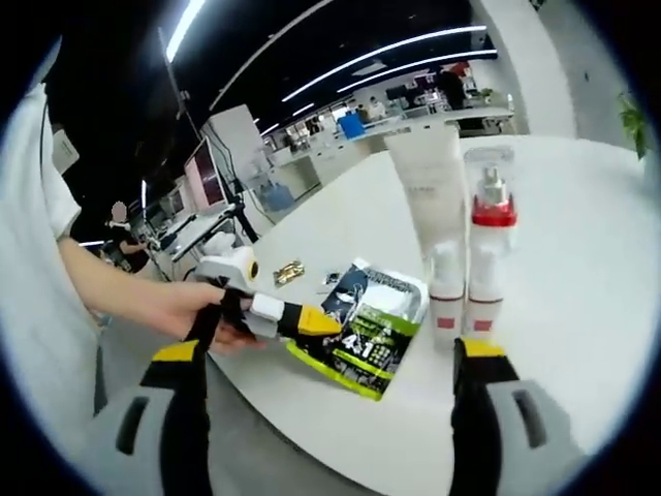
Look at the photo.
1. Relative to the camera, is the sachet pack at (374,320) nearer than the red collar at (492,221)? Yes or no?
no
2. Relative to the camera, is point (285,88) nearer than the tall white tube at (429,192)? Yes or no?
no
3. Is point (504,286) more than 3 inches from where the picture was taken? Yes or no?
yes
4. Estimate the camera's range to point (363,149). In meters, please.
2.635 meters
